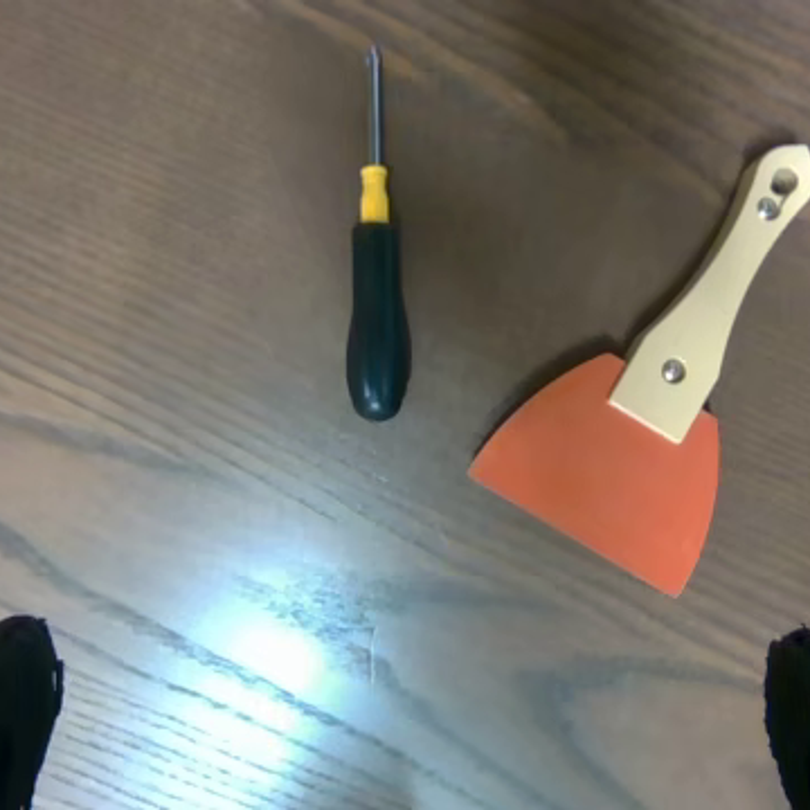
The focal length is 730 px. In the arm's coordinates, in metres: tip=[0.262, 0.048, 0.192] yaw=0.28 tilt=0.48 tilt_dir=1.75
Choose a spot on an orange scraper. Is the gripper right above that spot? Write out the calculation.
Orange scraper: pixel (599, 457)
Where the gripper would land: (389, 500)
Gap right in the image: about 0.082 m
Gap up in the image: about 0.019 m
Image right, in the arm's axes = (cos(yaw), sin(yaw)) = (cos(0.28), sin(0.28)) = (0.961, 0.276)
Image up, in the arm's axes = (-sin(yaw), cos(yaw)) = (-0.276, 0.961)
Move = gap right * image right + gap up * image up = 0.082 * (0.961, 0.276) + 0.019 * (-0.276, 0.961) = (0.074, 0.041) m
Target = tip + move = (0.262, 0.048) + (0.074, 0.041) = (0.336, 0.089) m
Distance to move = sqrt(0.074^2 + 0.041^2) = 0.085 m
Lined up (within 0.02 m)? 0.085 >= 0.02, so no
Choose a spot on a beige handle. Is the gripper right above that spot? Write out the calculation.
Beige handle: pixel (673, 363)
Where the gripper would land: (389, 500)
Gap right in the image: about 0.111 m
Gap up in the image: about 0.057 m
Image right, in the arm's axes = (cos(yaw), sin(yaw)) = (cos(0.28), sin(0.28)) = (0.961, 0.276)
Image up, in the arm's axes = (-sin(yaw), cos(yaw)) = (-0.276, 0.961)
Move = gap right * image right + gap up * image up = 0.111 * (0.961, 0.276) + 0.057 * (-0.276, 0.961) = (0.091, 0.085) m
Target = tip + move = (0.262, 0.048) + (0.091, 0.085) = (0.353, 0.133) m
Distance to move = sqrt(0.091^2 + 0.085^2) = 0.125 m
Lined up (within 0.02 m)? 0.125 >= 0.02, so no
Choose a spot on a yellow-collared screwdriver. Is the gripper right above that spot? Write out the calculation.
Yellow-collared screwdriver: pixel (379, 336)
Where the gripper would land: (389, 500)
Gap right in the image: about -0.004 m
Gap up in the image: about 0.065 m
Image right, in the arm's axes = (cos(yaw), sin(yaw)) = (cos(0.28), sin(0.28)) = (0.961, 0.276)
Image up, in the arm's axes = (-sin(yaw), cos(yaw)) = (-0.276, 0.961)
Move = gap right * image right + gap up * image up = -0.004 * (0.961, 0.276) + 0.065 * (-0.276, 0.961) = (-0.022, 0.061) m
Target = tip + move = (0.262, 0.048) + (-0.022, 0.061) = (0.240, 0.109) m
Distance to move = sqrt((-0.022)^2 + 0.061^2) = 0.065 m
Lined up (within 0.02 m)? 0.065 >= 0.02, so no
